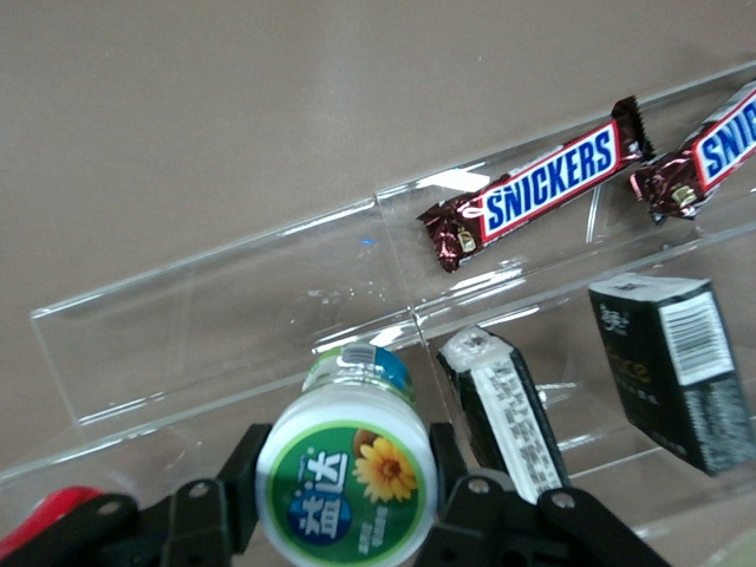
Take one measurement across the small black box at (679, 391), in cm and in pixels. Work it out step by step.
True span ≈ 7.8 cm
Edge pixels: (646, 277), (703, 470)
Apparent span = √((703 − 646)² + (470 − 277)²) = 201 px
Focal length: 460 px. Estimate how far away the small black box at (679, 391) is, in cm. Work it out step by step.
Distance = focal length × true span ÷ apparent span = 460 × 7.8 ÷ 201 = 17.9 cm
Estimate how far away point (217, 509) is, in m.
0.098
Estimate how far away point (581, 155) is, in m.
0.254
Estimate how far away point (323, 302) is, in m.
0.309
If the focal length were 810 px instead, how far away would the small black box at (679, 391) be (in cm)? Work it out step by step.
Distance = focal length × true span ÷ apparent span = 810 × 7.8 ÷ 201 = 31.4 cm
